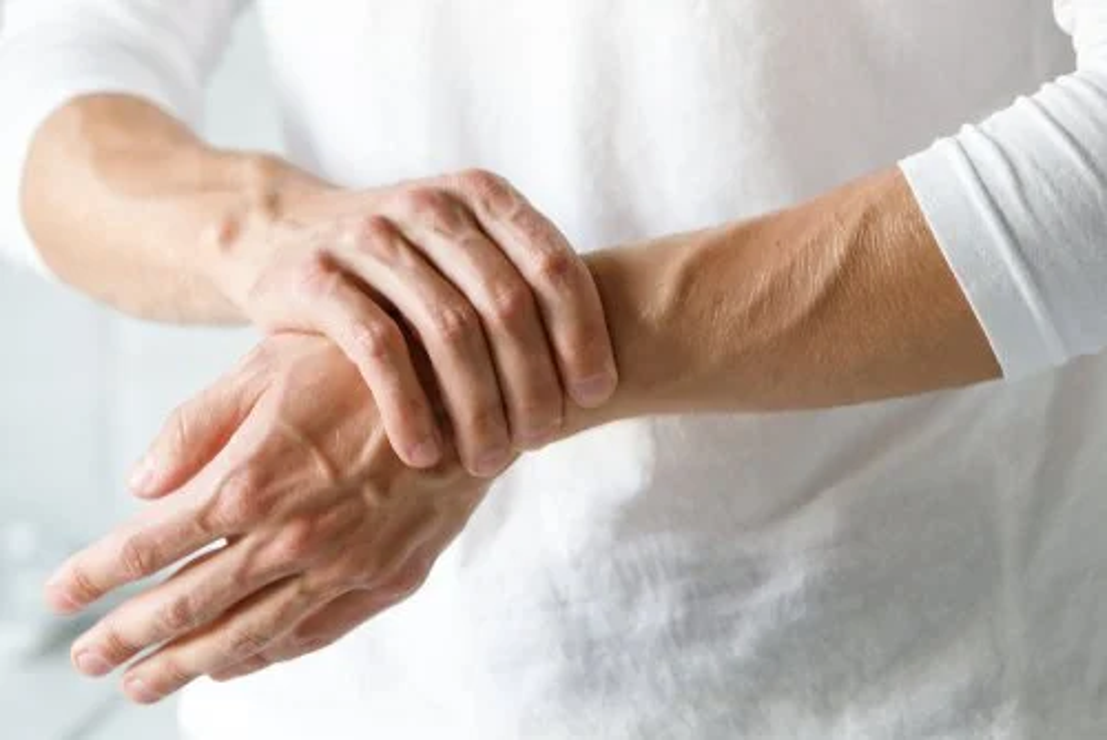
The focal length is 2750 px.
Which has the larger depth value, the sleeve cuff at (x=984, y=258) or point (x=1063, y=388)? Probably point (x=1063, y=388).
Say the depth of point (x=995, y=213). About 1109 mm.
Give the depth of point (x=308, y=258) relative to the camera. Estimated at 1176 mm.
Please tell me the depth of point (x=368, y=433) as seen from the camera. 1156 mm or so.
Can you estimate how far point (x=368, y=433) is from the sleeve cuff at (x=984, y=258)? About 266 mm apart.
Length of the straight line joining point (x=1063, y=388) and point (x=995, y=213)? Around 210 mm.
